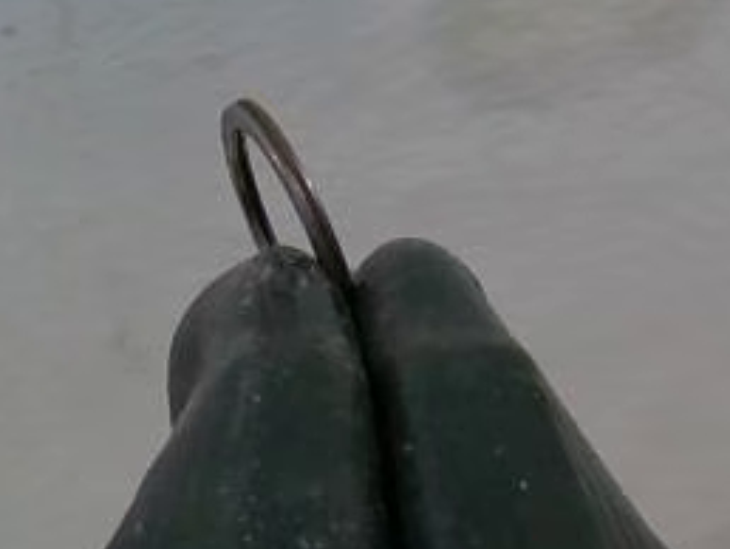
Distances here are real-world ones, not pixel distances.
range the spot at (15, 142) to the spot at (386, 267) - 0.194 meters
estimated 3D distance, the spot at (468, 324) to the spot at (468, 420) - 0.013 meters
the spot at (691, 32) ↔ the spot at (640, 179) distance - 0.035 meters
camera depth of the spot at (89, 253) - 0.281 meters
distance from camera to the spot at (386, 267) - 0.096 meters
the spot at (468, 420) depth estimate - 0.071 meters
range delta the spot at (691, 32) minus the spot at (468, 324) - 0.171 meters
